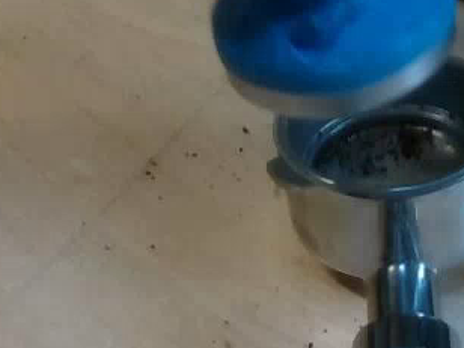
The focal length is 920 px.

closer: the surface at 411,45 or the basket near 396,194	The surface at 411,45.
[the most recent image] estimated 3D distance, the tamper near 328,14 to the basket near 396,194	0.05 m.
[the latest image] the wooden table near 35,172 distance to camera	0.29 m.
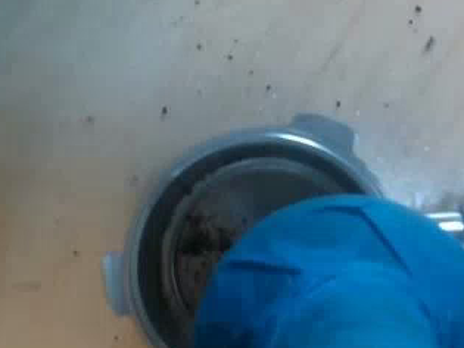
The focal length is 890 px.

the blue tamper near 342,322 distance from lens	0.11 m.
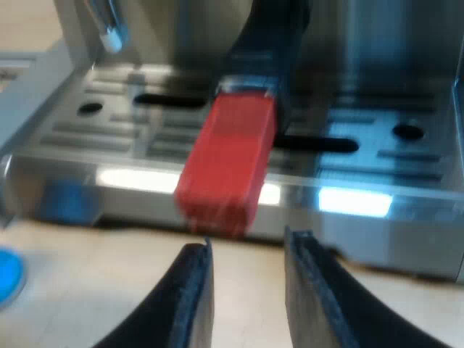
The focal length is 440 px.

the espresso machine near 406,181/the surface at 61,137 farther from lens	The surface at 61,137.
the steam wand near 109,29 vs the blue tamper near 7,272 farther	The steam wand.
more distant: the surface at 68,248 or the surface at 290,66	The surface at 68,248.
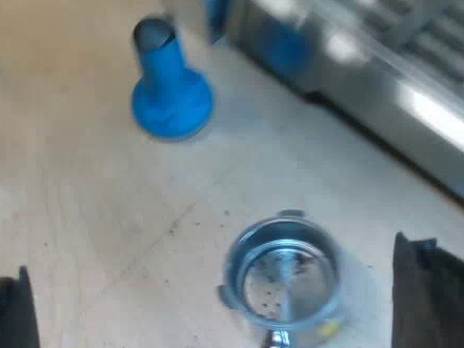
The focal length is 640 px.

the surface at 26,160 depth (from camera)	0.40 m.
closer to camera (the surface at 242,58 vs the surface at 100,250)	The surface at 100,250.
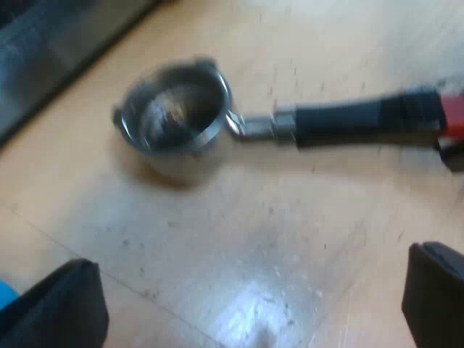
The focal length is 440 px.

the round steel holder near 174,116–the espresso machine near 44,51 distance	0.08 m.
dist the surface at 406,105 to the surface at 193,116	0.12 m.
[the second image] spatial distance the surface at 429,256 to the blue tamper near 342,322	0.03 m.
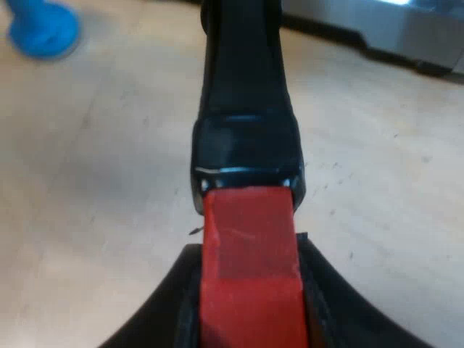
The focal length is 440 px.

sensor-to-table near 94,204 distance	0.28 m.
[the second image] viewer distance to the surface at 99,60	0.23 m.
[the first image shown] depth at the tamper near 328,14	0.18 m.
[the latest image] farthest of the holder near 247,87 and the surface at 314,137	The surface at 314,137.
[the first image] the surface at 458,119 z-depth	0.24 m.
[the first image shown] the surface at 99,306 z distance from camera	0.25 m.
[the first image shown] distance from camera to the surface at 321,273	0.25 m.
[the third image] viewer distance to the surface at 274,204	0.26 m.
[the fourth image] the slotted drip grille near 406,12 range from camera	0.36 m.
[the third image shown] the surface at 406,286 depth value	0.26 m.
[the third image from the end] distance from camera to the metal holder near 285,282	0.33 m.
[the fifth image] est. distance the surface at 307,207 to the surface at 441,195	0.09 m.
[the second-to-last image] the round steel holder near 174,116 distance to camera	0.26 m.
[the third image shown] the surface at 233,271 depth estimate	0.28 m.
